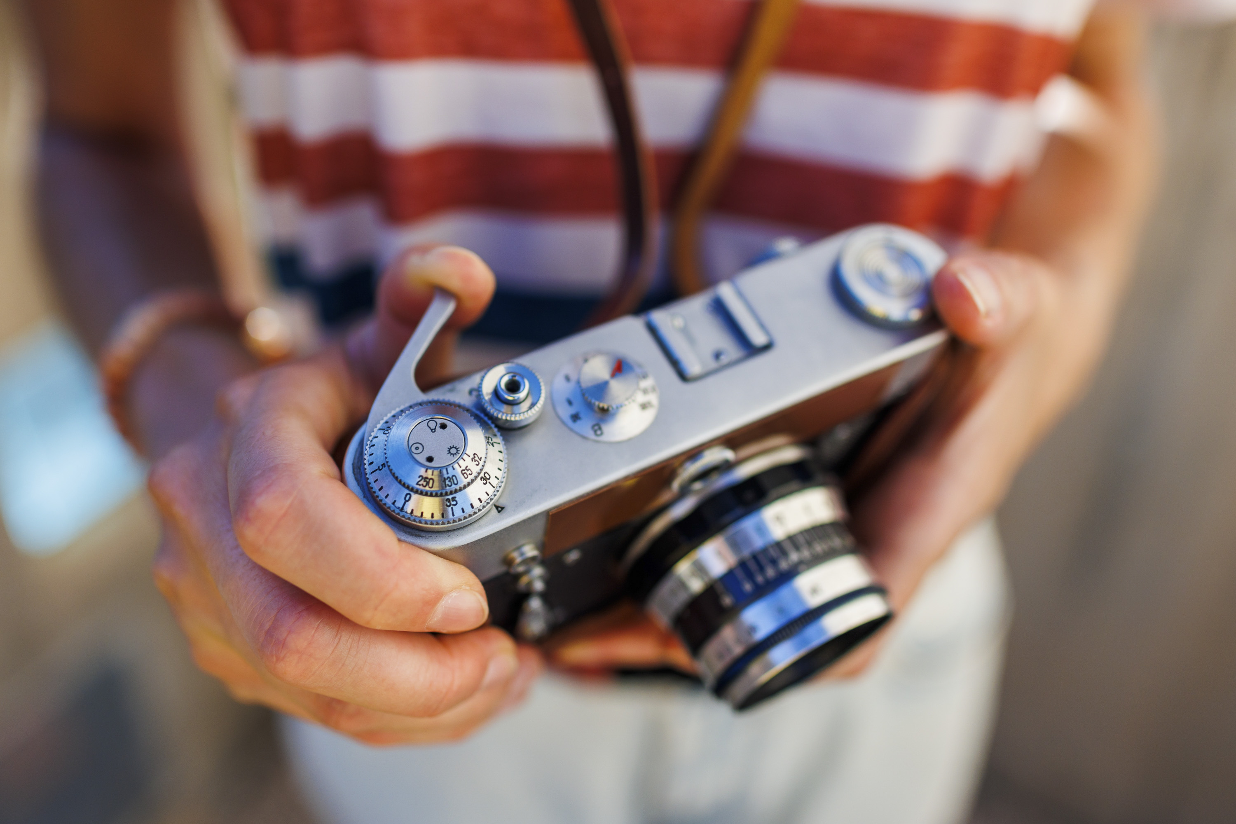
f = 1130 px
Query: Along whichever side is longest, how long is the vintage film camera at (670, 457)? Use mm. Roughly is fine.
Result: 116
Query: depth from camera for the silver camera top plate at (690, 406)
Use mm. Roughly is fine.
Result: 224
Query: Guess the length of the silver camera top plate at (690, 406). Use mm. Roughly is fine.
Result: 125
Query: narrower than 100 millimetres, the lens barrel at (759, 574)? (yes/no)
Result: Yes
